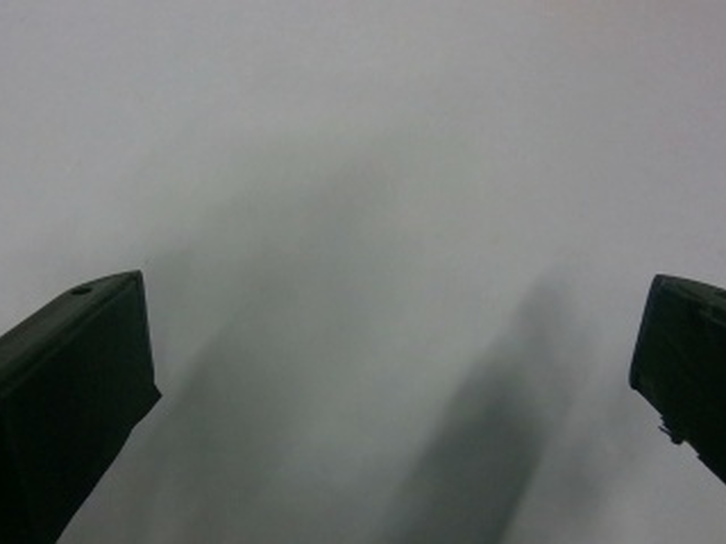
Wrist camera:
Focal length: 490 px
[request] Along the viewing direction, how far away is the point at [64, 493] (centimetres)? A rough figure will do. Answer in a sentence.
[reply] The point at [64, 493] sits 7 cm from the camera.
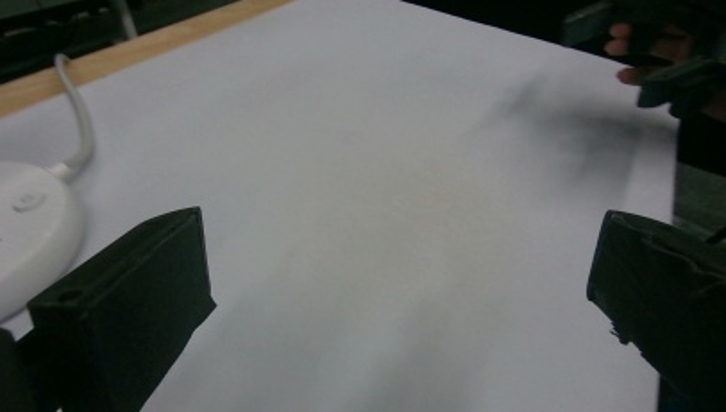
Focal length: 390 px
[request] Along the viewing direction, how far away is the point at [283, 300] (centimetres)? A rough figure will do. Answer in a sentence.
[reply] The point at [283, 300] sits 23 cm from the camera.
